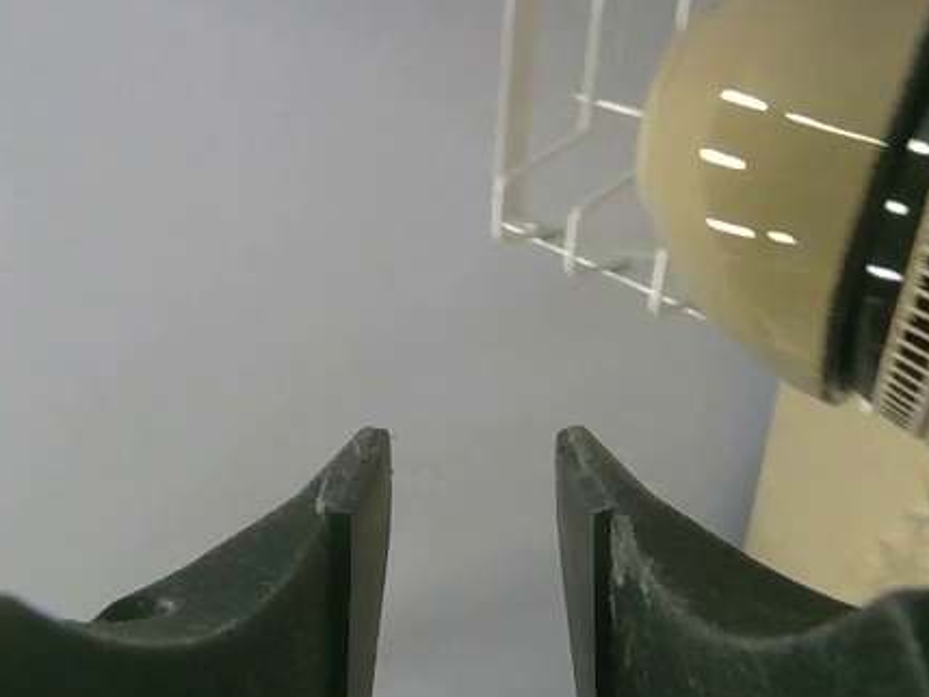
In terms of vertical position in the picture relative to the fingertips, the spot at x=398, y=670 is further down.
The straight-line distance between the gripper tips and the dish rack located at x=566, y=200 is 0.42 m.
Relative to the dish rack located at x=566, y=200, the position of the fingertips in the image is lower.
